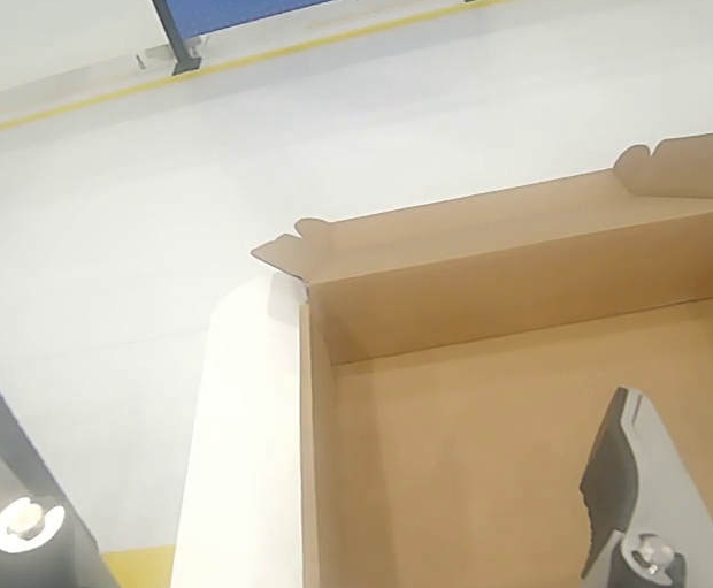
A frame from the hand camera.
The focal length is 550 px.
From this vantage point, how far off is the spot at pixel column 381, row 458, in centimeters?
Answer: ~34.8 centimeters
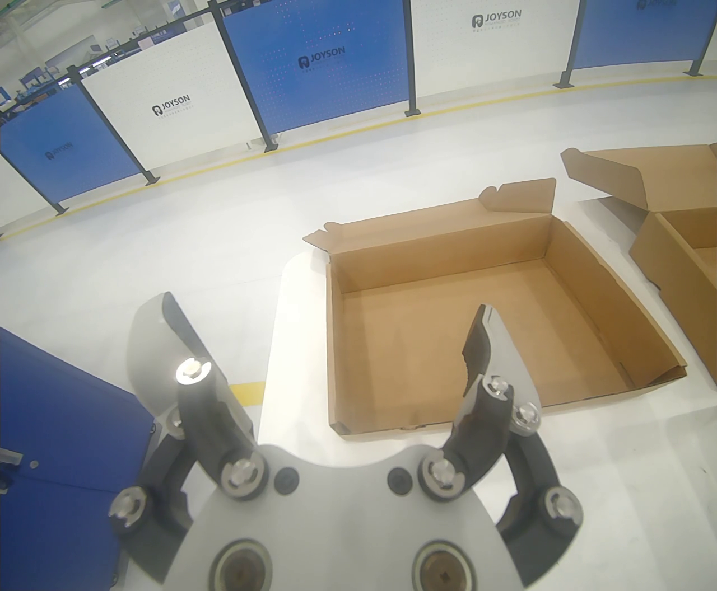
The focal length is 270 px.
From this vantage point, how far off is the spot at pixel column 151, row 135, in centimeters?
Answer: ~259.5 centimeters
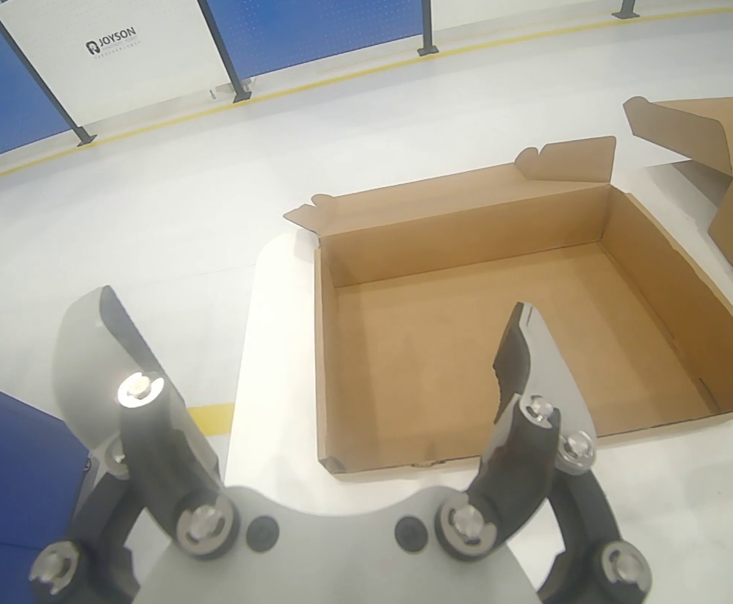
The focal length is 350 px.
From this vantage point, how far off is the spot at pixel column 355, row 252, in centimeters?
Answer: ~38.8 centimeters
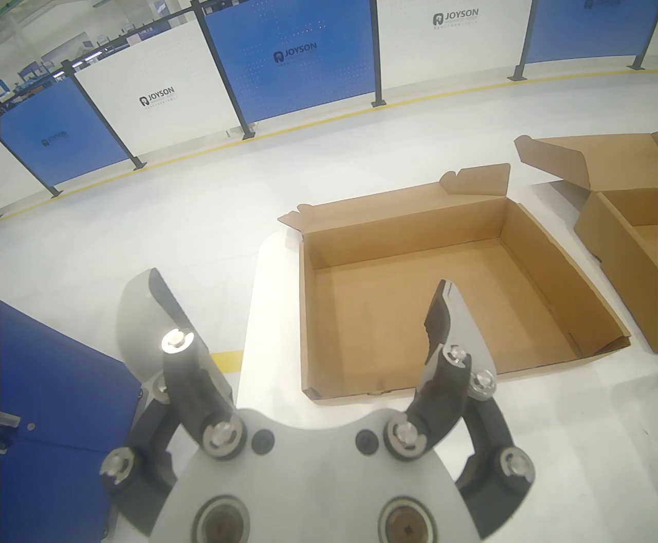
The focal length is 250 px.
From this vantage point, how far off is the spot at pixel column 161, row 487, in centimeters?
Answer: ~6.1 centimeters
